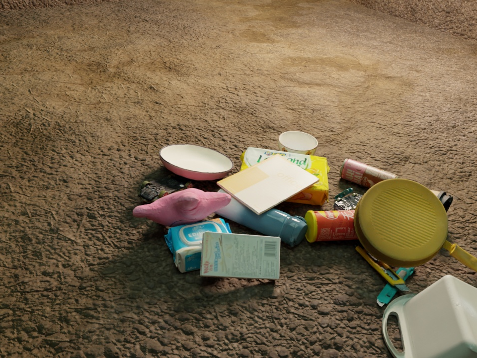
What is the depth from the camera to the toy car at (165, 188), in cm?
109.8
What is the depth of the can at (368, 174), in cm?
122.6
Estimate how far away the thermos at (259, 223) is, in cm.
103.1
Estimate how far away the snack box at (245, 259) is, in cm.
89.8
